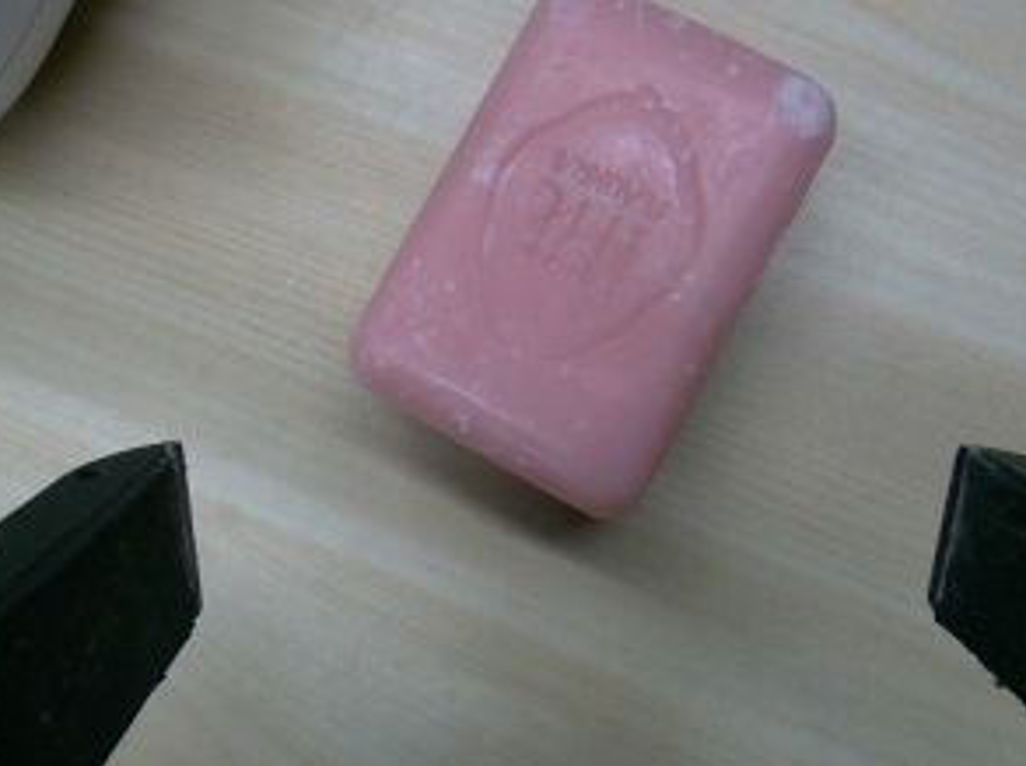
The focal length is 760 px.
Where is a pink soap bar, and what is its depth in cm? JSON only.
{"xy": [614, 204], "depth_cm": 11.7}
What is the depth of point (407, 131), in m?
0.153
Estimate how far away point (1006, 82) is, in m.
0.142
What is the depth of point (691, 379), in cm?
11.7
